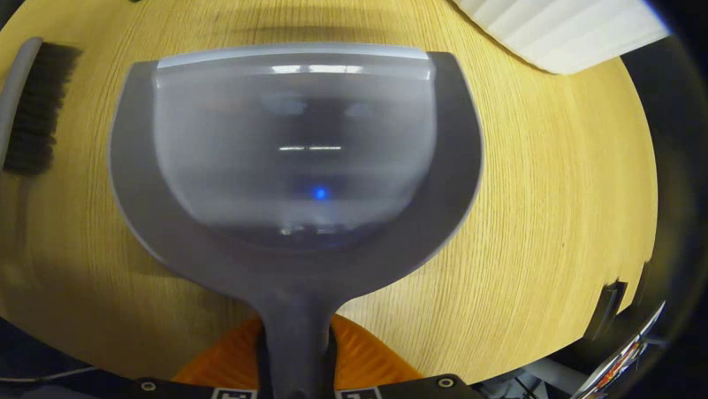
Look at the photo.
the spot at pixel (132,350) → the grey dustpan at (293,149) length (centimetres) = 22.1
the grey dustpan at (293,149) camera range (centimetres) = 14.5
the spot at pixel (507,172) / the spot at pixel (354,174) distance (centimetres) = 13.4
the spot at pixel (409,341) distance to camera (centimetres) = 16.6
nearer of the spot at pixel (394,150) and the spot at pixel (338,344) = spot at pixel (338,344)
